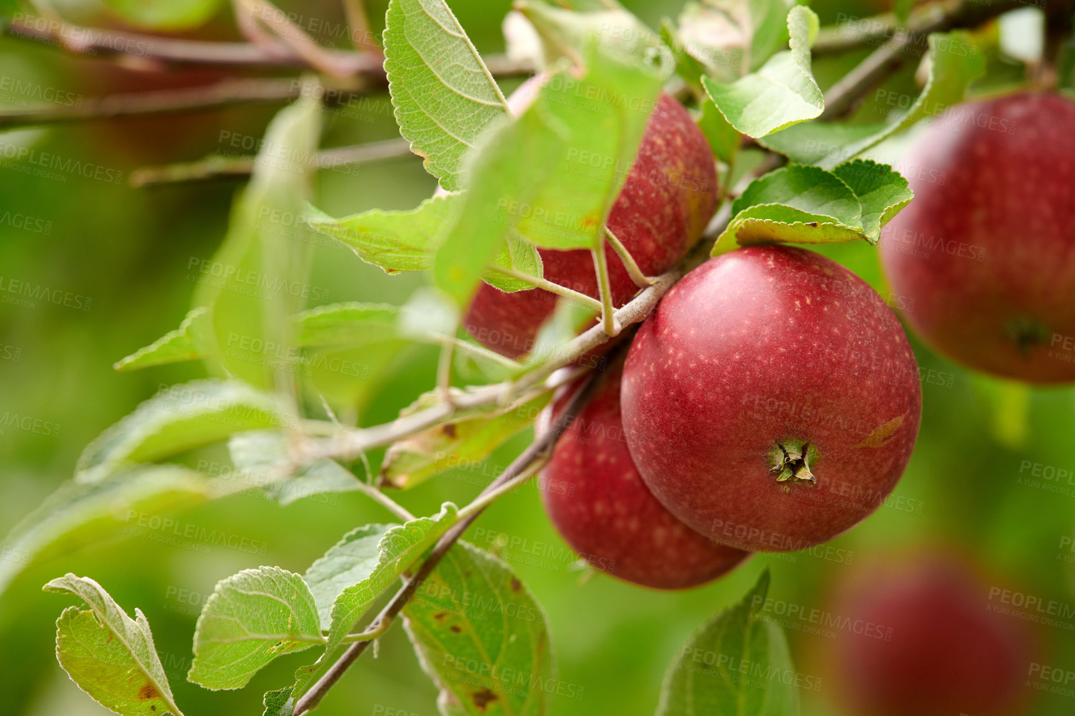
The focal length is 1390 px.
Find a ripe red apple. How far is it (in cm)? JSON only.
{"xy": [772, 400], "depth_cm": 30.3}
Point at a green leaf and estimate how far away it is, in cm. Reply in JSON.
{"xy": [264, 257], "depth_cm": 26.0}
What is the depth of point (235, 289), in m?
0.272
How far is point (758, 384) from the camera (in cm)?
30.3
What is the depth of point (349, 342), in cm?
30.2
